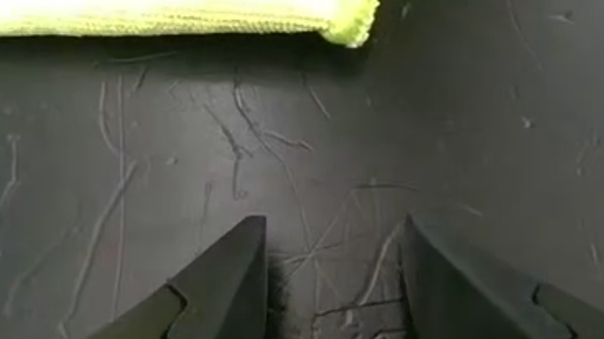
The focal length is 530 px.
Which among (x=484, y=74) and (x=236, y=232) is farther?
(x=484, y=74)

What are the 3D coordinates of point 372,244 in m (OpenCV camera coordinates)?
(0.015, 0.016, 0.117)

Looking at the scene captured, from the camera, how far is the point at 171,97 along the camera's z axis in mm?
136

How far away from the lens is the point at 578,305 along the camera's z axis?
7.0 centimetres

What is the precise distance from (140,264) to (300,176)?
41 mm

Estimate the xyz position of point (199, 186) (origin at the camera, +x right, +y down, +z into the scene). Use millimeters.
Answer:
(-24, 4, 125)

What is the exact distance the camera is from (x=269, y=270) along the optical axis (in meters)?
0.116

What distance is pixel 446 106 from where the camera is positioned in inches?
5.09

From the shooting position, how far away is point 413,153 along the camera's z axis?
0.409ft

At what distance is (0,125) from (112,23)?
39mm

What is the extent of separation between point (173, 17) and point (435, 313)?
0.306 ft

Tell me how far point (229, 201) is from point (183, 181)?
13 mm

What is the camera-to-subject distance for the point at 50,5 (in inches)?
5.38

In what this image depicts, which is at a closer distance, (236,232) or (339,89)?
(236,232)

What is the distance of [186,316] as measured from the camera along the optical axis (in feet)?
0.215

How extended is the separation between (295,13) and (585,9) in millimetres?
77

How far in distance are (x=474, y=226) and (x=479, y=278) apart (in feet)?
0.135

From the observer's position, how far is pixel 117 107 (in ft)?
0.444

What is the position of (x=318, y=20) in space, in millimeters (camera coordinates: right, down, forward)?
(4, -36, 128)

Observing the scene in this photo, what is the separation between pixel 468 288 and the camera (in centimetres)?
7.7
